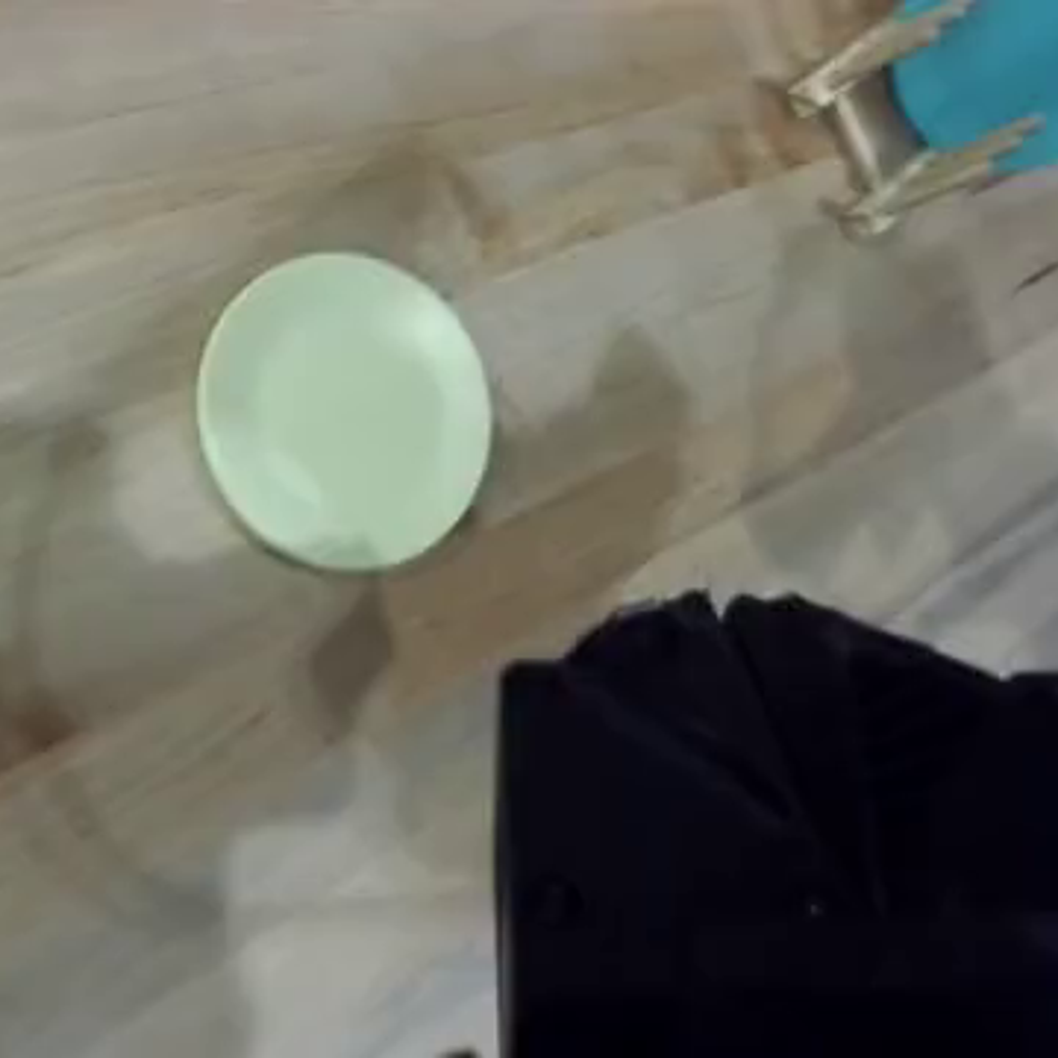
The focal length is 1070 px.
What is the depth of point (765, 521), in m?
0.501
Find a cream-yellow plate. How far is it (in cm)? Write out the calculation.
Position in the image: (342, 392)
Endpoints: (343, 254), (343, 568)
Apparent size = 568 - 254 = 314 px
Real size ≈ 11.4 cm
Depth = focal length * real size / apparent size = 1070 * 11.4 / 314 = 38.8 cm
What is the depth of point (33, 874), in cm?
33.3
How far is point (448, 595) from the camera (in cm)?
41.3
